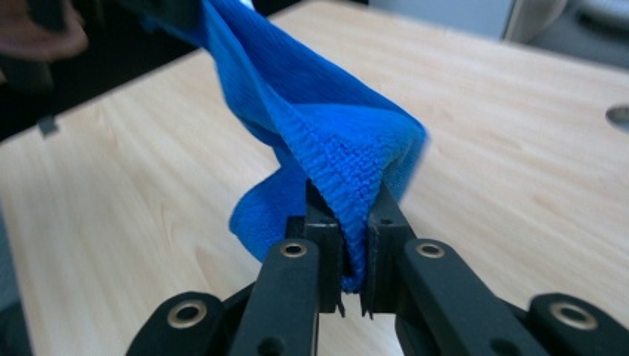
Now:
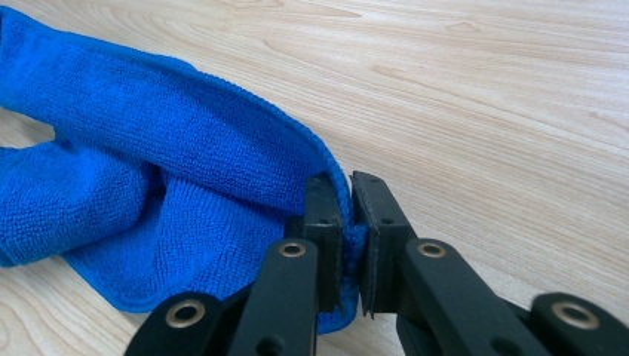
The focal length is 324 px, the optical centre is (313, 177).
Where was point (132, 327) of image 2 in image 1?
[359, 350]
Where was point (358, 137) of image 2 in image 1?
[523, 254]
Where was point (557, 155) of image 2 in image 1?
out of view
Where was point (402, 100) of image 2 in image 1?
[559, 233]
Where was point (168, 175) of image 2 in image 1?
hidden
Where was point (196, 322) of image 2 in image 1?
on the gripper
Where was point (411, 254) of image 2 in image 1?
on the gripper
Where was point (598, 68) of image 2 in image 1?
out of view
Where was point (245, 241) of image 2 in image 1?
hidden
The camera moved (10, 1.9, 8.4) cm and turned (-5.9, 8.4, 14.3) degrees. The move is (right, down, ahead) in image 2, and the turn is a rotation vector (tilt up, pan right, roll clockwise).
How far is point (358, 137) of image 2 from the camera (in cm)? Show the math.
Match in image 1: (523, 254)
Lens distortion: small
Corrected for the turn = (523, 254) rotated by (5.9, -8.4, -14.3) degrees = (467, 172)
Disparity in x = 467 − 358 = 109 px
Pixels from centre = 467 − 313 = 154 px
Depth = (focal length × move right − pixels from centre × move ahead) ÷ disparity = (324 × 10 − 154 × 8.4) ÷ 109 = (3240 − 1293.6) ÷ 109 = 1946.4 ÷ 109 = 17.9 cm
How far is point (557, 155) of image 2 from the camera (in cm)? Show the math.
Match in image 1: out of view, so can't triangulate
Estimated depth ≈ 15.0 cm
